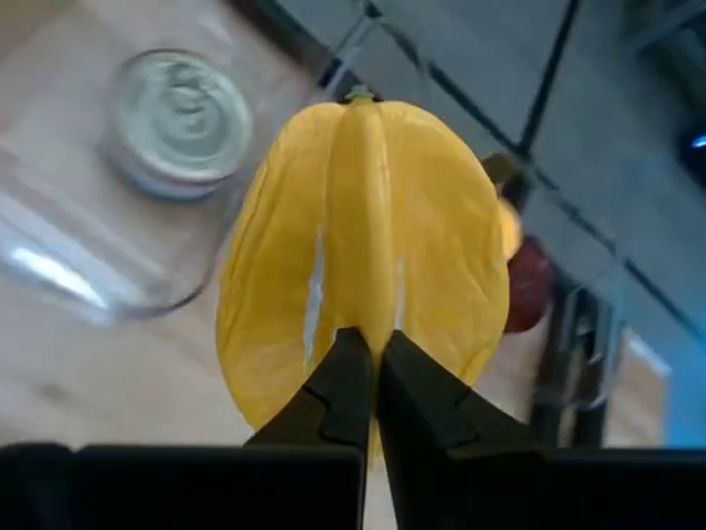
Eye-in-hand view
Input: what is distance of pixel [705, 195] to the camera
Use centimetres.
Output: about 305.0 centimetres
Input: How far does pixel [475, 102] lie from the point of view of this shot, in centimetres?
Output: about 201.7 centimetres
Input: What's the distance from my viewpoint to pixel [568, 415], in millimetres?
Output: about 433 millimetres
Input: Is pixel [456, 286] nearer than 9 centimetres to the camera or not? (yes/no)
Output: no
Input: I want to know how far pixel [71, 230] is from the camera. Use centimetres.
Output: about 26.5 centimetres
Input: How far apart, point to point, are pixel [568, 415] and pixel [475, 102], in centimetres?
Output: about 180.6 centimetres
